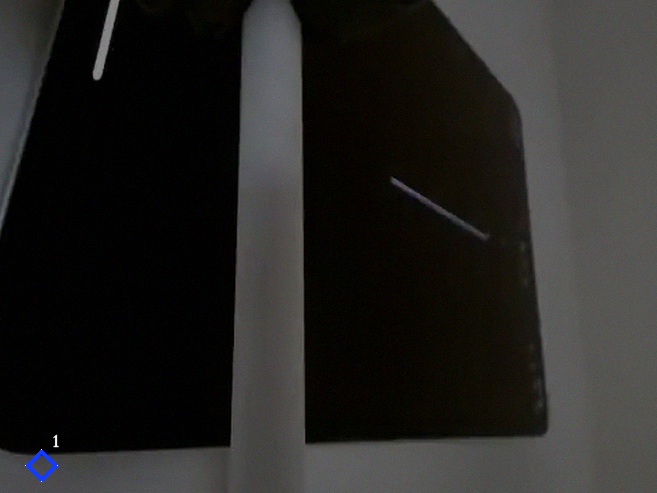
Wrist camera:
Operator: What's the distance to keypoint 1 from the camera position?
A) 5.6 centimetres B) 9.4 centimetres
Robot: B
